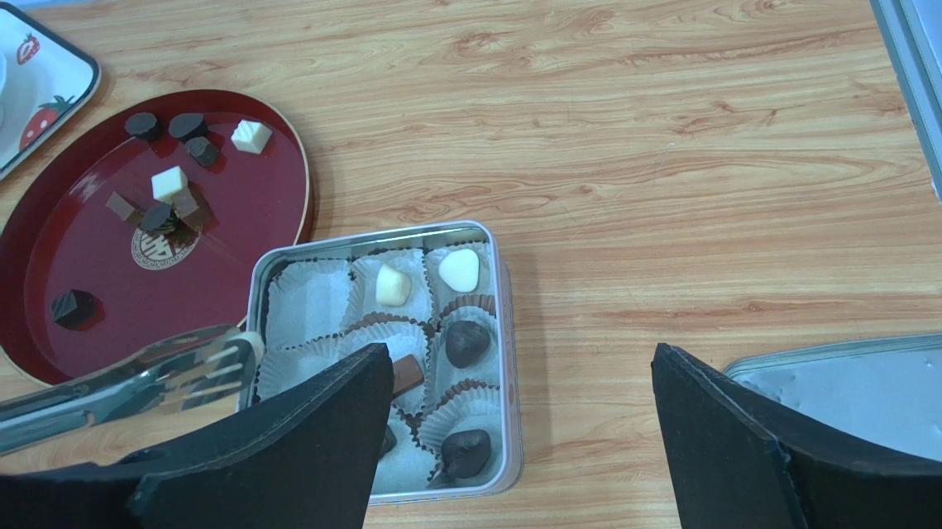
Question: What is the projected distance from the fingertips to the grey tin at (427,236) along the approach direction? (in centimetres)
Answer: 20.6 centimeters

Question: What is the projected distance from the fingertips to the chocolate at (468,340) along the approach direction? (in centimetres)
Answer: 13.4 centimeters

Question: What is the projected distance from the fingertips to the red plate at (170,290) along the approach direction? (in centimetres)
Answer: 21.4 centimeters

